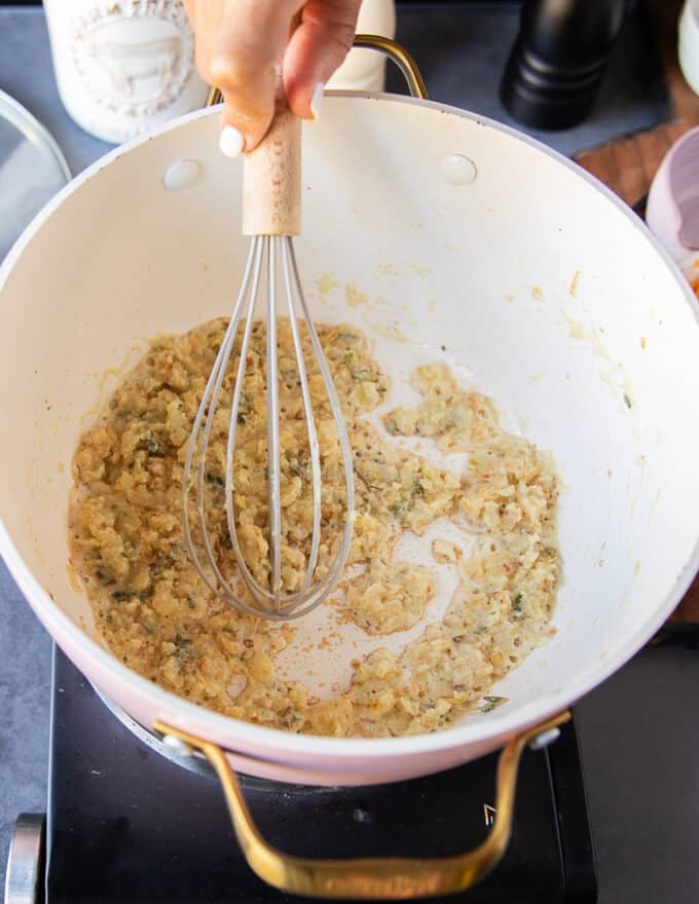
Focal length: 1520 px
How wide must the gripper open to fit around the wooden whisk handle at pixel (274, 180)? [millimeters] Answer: 23
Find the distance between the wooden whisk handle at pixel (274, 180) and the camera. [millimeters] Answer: 587
